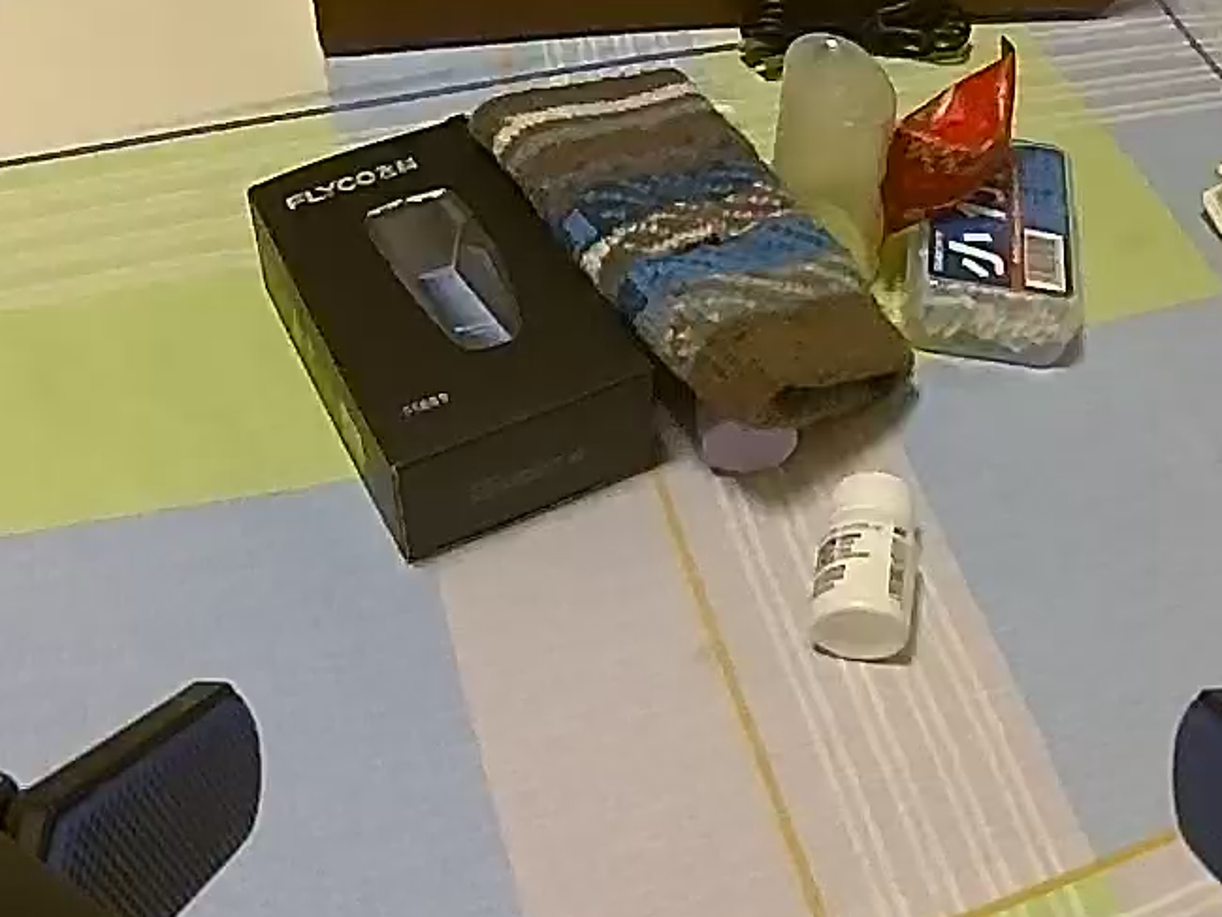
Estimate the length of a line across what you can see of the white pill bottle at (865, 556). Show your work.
Physical size ≈ 5.3 cm
Edge pixels: (859, 660), (870, 474)
Size in the image = √((870 - 859)² + (660 - 474)²) = 186 px
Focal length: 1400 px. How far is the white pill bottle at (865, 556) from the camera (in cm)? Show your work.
Depth = focal length × physical size / size in the image = 1400 × 5.3 / 186 = 39.9 cm
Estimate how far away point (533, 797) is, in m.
0.352
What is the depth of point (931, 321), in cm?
45.3
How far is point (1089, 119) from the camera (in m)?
0.552
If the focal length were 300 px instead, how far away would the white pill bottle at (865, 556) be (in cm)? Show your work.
Depth = focal length × physical size / size in the image = 300 × 5.3 / 186 = 8.5 cm
